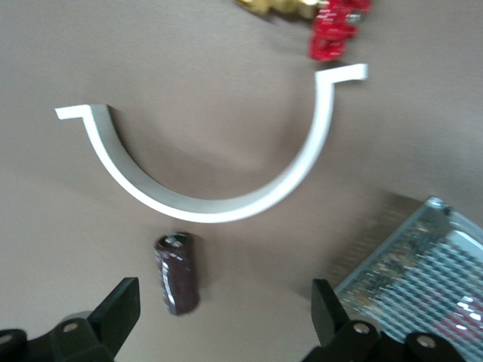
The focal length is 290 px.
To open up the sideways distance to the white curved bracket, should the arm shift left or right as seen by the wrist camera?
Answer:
Right
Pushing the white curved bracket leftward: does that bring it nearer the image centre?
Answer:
No
